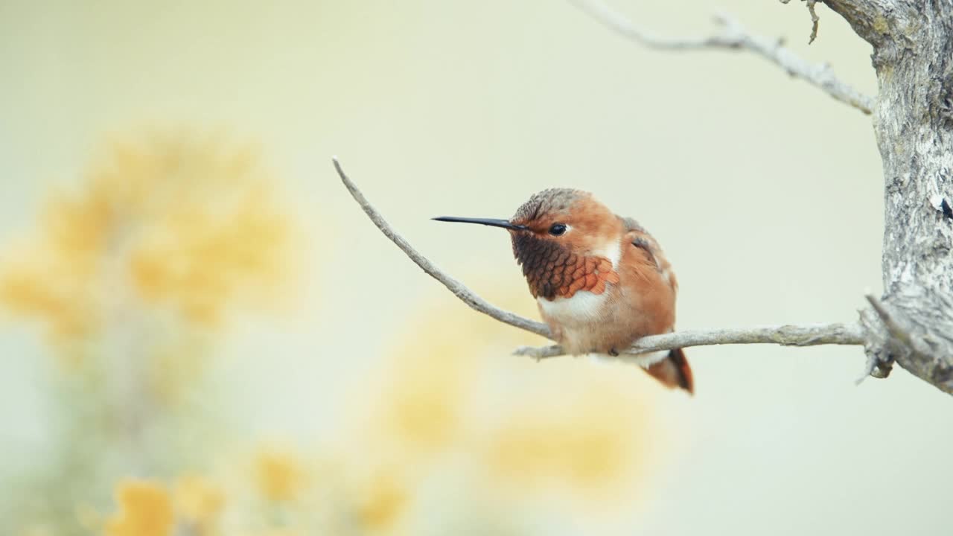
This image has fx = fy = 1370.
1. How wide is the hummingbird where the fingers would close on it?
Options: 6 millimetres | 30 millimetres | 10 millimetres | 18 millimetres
30 millimetres
